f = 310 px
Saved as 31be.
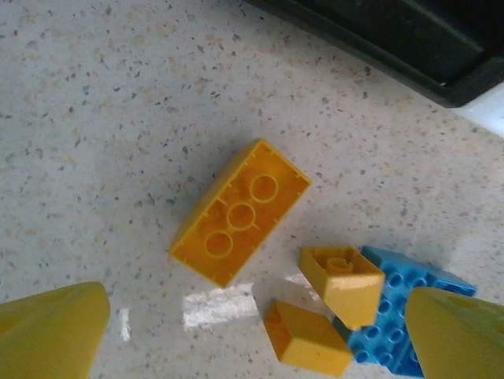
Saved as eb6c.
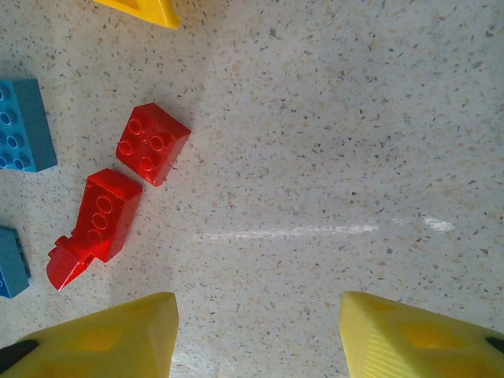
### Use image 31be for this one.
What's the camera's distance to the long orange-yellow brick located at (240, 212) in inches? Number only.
5.4

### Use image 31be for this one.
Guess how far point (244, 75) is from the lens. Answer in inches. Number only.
5.6

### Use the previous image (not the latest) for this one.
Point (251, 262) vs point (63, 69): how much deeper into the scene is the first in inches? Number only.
1.6

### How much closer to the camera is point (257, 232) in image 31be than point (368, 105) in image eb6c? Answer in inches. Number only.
0.9

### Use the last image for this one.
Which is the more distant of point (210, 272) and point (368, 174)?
point (210, 272)

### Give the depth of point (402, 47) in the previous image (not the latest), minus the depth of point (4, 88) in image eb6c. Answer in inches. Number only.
-3.2

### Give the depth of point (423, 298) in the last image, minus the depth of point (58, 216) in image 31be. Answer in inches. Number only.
2.3

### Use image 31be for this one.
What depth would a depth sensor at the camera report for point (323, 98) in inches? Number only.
6.0

